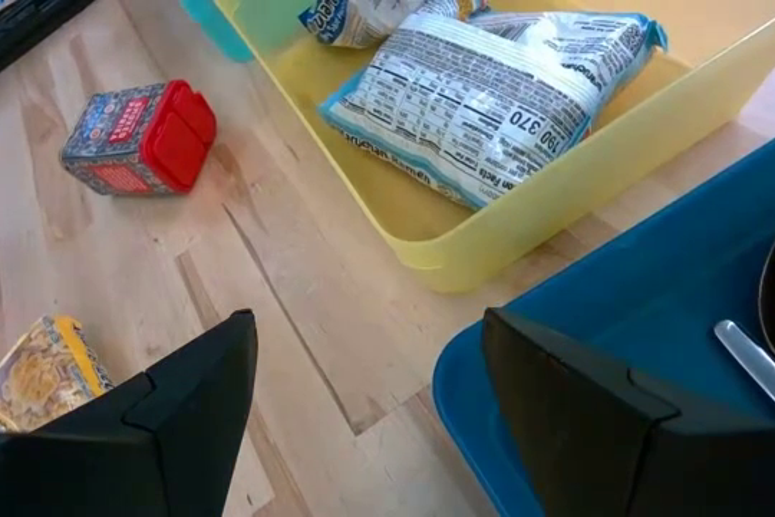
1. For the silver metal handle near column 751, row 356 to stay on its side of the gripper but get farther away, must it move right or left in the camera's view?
Right
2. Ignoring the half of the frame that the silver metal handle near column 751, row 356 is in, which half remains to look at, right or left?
Left
